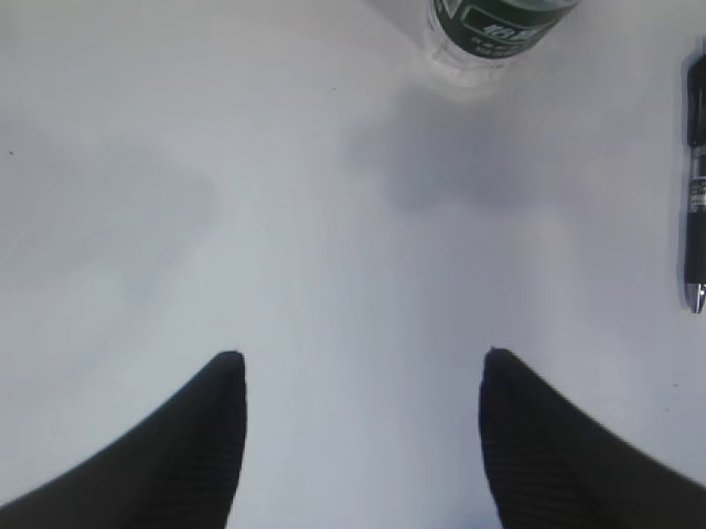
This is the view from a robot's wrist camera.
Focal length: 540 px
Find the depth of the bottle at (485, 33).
The camera is 22.4 centimetres from the bottle at (485, 33).

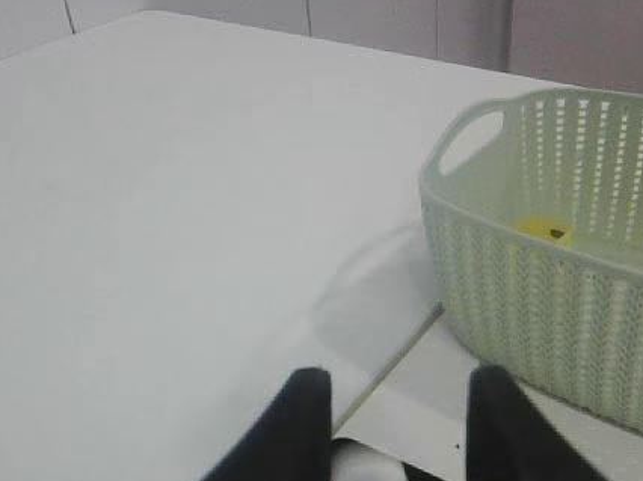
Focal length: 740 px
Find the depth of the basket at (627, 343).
The camera is 28.1 centimetres from the basket at (627, 343).

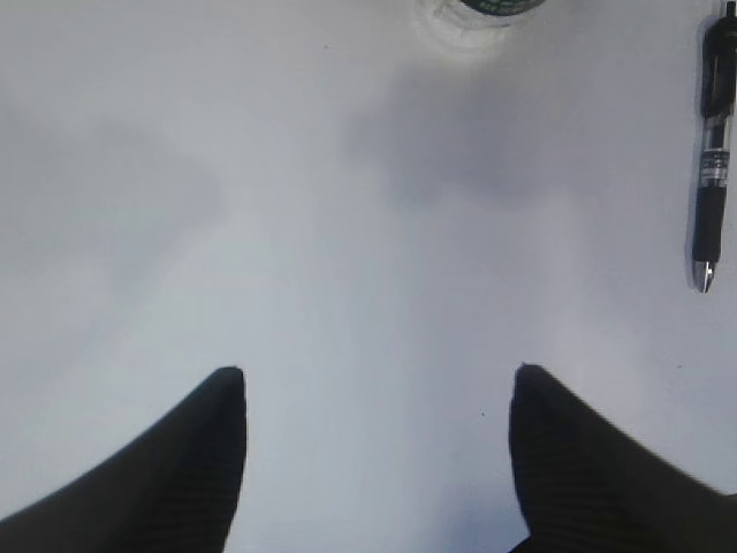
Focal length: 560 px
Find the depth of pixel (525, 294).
The camera is 29.0 centimetres from pixel (525, 294).

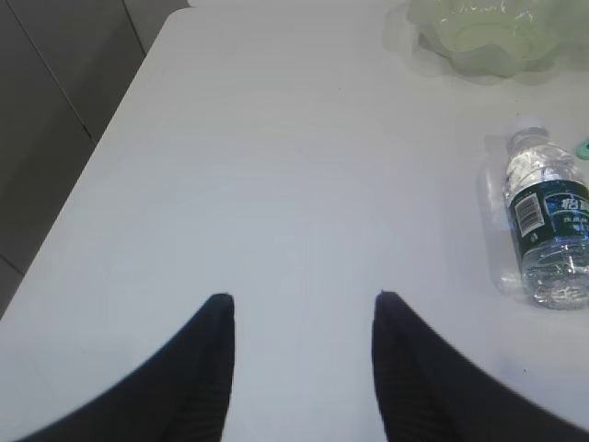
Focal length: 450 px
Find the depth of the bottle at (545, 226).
The camera is 33.7 centimetres from the bottle at (545, 226).

